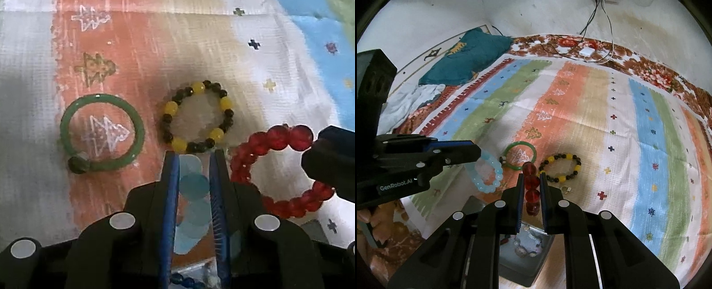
what is distance of the surface at (147, 125) to the camera
A rough figure will do. 292 mm from the camera.
Judging from the image, how far is the surface at (244, 106) from the surface at (147, 125)? A rough figure will do. About 107 mm apart.
What is the distance between the camera and the surface at (92, 274)? A rough figure will do. It's about 67 mm away.
how far is it the surface at (89, 203) to the surface at (228, 30)
A rough figure will do. Roughly 257 mm in a straight line.
